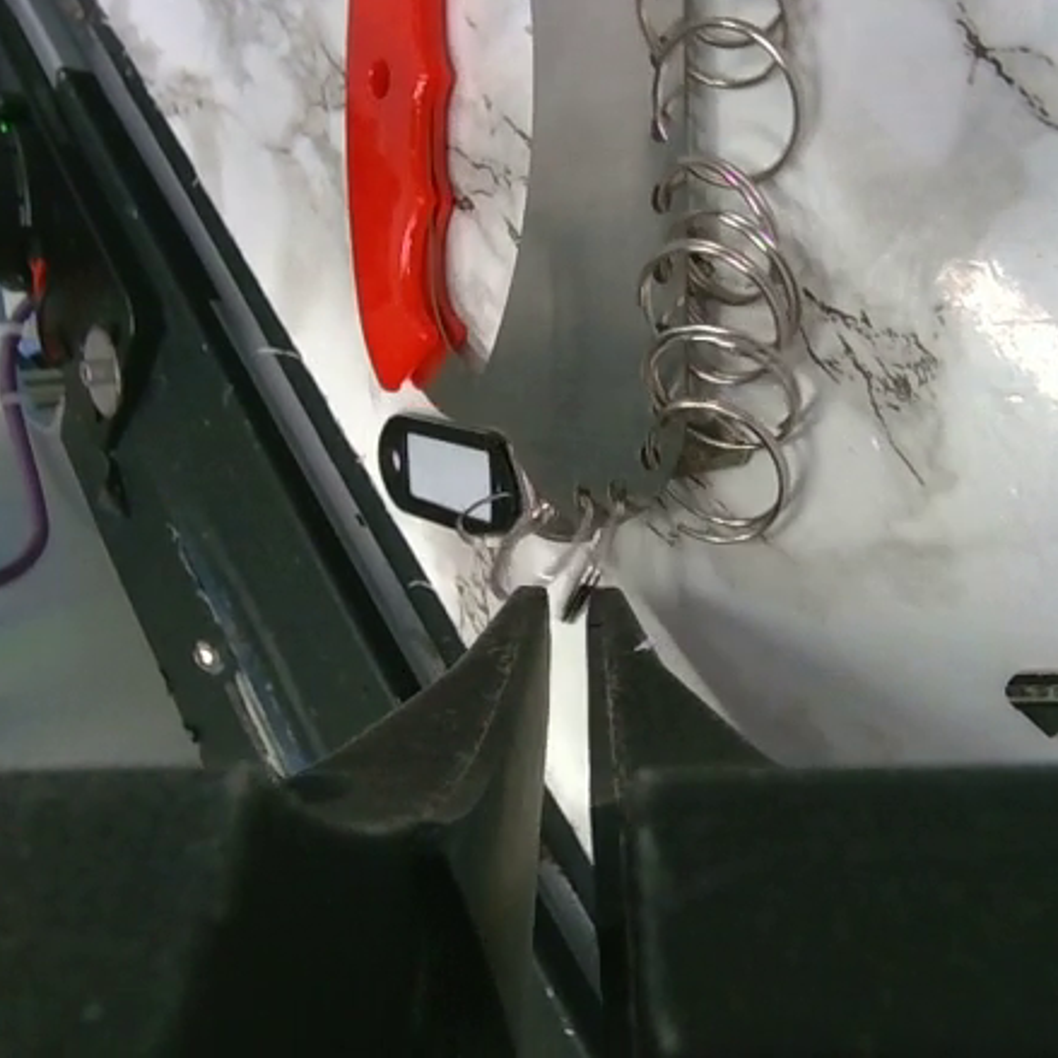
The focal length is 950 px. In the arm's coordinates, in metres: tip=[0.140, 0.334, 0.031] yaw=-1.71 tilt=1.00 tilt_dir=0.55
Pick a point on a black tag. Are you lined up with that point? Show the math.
Black tag: pixel (447, 473)
Spot straight below the gripper: (648, 586)
Offset right in the image: about -0.055 m
Offset up in the image: about 0.015 m
Image right, in the arm's axes = (cos(yaw), sin(yaw)) = (cos(-1.71), sin(-1.71)) = (-0.139, -0.990)
Image up, in the arm's axes = (-sin(yaw), cos(yaw)) = (0.990, -0.139)
Move = offset right * image right + offset up * image up = -0.055 * (-0.139, -0.990) + 0.015 * (0.990, -0.139) = (0.022, 0.052) m
Goal = tip + move = (0.140, 0.334) + (0.022, 0.052) = (0.162, 0.386) m
Length of the move = sqrt(0.022^2 + 0.052^2) = 0.056 m
Lined up (within 0.02 m)? 0.056 >= 0.02, so no
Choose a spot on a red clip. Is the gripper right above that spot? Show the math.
Red clip: pixel (398, 56)
Spot straight below the gripper: (648, 586)
Offset right in the image: about -0.053 m
Offset up in the image: about 0.096 m
Image right, in the arm's axes = (cos(yaw), sin(yaw)) = (cos(-1.71), sin(-1.71)) = (-0.139, -0.990)
Image up, in the arm's axes = (-sin(yaw), cos(yaw)) = (0.990, -0.139)
Move = offset right * image right + offset up * image up = -0.053 * (-0.139, -0.990) + 0.096 * (0.990, -0.139) = (0.102, 0.039) m
Goal = tip + move = (0.140, 0.334) + (0.102, 0.039) = (0.242, 0.373) m
Length of the move = sqrt(0.102^2 + 0.039^2) = 0.109 m
Lined up (within 0.02 m)? 0.109 >= 0.02, so no
